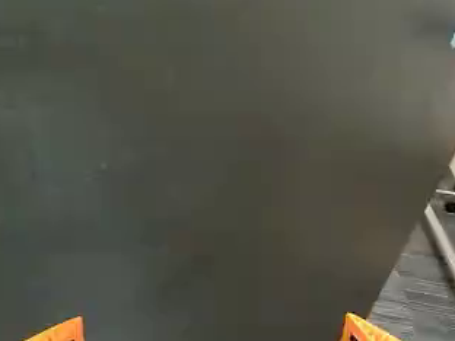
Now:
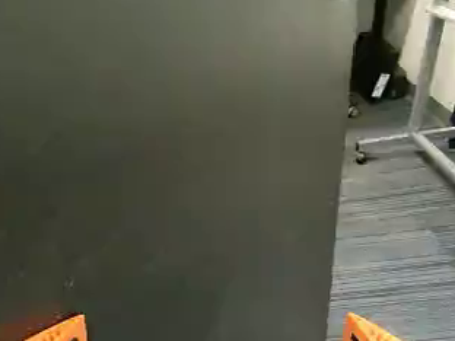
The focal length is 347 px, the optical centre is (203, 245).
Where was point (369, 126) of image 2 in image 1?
hidden
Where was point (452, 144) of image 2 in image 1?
[448, 208]
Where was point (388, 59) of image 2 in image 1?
hidden
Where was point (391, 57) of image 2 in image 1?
hidden
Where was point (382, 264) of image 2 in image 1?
hidden
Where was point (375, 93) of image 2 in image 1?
hidden
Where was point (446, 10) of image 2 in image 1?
out of view
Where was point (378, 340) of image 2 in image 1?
on the gripper
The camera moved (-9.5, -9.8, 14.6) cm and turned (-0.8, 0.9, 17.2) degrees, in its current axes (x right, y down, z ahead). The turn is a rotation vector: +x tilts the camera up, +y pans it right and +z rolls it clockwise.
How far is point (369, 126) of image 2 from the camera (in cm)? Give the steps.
Same point in image 1: hidden, so can't triangulate
Estimated depth ≈ 213.7 cm
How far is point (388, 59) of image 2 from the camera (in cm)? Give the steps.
Same point in image 1: hidden, so can't triangulate
Estimated depth ≈ 228.6 cm
